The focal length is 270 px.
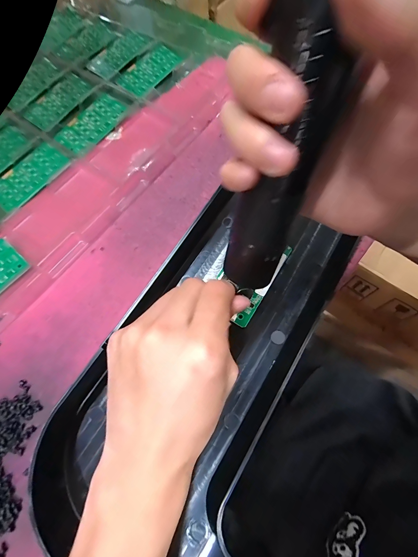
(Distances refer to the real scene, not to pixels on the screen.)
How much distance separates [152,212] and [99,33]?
34.6 cm

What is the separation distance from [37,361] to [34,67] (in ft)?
1.410

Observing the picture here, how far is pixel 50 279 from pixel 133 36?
0.392 metres

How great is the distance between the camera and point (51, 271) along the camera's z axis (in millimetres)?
282

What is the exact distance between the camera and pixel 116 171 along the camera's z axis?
32.6cm

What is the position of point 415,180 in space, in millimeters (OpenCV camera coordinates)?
(95, -45, 124)

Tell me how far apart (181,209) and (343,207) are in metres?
0.187

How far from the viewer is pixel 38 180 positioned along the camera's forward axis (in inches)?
12.72

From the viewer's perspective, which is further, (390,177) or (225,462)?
(225,462)

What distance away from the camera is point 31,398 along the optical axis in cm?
23.9

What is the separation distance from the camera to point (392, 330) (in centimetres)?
62.0

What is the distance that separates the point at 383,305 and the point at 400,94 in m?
0.582

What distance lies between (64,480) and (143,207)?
25.8 centimetres

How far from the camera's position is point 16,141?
0.345m

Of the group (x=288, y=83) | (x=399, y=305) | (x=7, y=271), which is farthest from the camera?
(x=399, y=305)

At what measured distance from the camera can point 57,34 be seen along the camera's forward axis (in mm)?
439

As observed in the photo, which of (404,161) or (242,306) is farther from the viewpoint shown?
(242,306)

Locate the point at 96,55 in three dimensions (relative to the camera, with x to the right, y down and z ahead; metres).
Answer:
(-0.169, -0.337, 0.407)

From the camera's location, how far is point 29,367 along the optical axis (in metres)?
0.251

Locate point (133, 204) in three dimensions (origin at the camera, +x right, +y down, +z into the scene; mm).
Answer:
(-87, -86, 310)

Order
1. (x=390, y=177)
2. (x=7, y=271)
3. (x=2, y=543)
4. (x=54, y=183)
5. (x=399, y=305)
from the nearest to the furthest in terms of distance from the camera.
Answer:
(x=390, y=177), (x=2, y=543), (x=7, y=271), (x=54, y=183), (x=399, y=305)

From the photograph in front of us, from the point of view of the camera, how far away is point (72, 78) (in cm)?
38.4

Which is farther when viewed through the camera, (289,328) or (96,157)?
(96,157)
